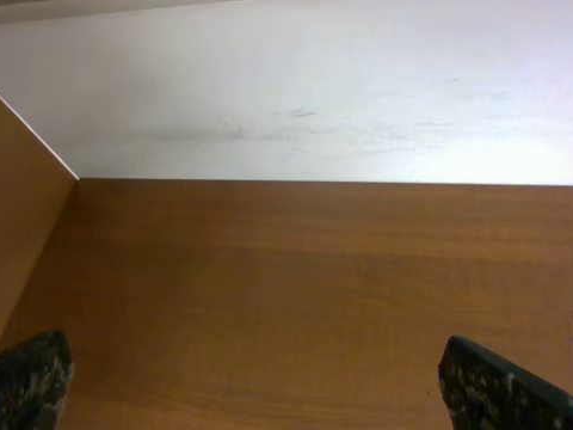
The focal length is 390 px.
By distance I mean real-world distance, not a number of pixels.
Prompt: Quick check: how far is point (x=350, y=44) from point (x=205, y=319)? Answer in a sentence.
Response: A string stretched from point (x=350, y=44) to point (x=205, y=319) would measure 46.3cm.

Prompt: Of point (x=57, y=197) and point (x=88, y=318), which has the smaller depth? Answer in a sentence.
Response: Looking at point (x=57, y=197) and point (x=88, y=318), what sits nearer the lens is point (x=88, y=318).

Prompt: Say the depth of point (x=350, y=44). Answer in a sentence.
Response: In camera coordinates, point (x=350, y=44) has a depth of 50.0cm.

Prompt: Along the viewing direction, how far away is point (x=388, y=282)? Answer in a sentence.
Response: The scene depth at point (x=388, y=282) is 63.0cm.

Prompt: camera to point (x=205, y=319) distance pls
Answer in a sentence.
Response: The scene depth at point (x=205, y=319) is 63.1cm.

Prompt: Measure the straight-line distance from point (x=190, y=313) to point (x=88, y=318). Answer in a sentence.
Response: Measured in 3D, the distance from point (x=190, y=313) to point (x=88, y=318) is 18.6cm.

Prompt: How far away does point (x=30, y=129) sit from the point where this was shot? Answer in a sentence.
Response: The distance between the lens and point (x=30, y=129) is 71.0cm.

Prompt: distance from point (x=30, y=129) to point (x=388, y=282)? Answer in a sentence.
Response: Taking depth into account, point (x=30, y=129) and point (x=388, y=282) are 71.2cm apart.

